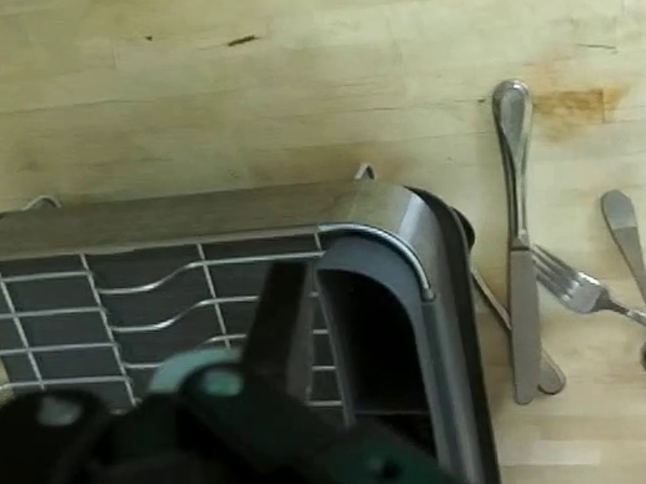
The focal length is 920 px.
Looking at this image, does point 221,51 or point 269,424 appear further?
point 221,51

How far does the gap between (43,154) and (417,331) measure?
34.4 cm

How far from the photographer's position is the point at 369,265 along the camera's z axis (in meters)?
0.504

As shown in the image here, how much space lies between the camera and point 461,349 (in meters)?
0.563

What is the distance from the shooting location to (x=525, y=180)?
617mm

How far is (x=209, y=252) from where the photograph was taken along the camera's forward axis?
0.645 metres

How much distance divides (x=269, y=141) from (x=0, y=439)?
0.545m

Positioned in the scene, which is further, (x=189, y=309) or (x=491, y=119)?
(x=189, y=309)

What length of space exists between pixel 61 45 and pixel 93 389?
0.265 meters

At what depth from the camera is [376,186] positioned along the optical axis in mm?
569

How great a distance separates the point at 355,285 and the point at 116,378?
27.0cm

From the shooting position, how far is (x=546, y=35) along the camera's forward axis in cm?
56.6

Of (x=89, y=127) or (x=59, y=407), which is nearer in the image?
(x=59, y=407)

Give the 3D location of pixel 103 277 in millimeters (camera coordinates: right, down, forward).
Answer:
(-157, 25, 671)

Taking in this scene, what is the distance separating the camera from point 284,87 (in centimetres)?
62.2

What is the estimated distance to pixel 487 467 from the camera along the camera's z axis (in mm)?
626

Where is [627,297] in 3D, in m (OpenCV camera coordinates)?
(0.216, 0.039, 0.640)

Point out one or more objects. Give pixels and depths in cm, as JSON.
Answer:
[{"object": "loose table knife", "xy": [524, 318], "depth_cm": 65.6}]
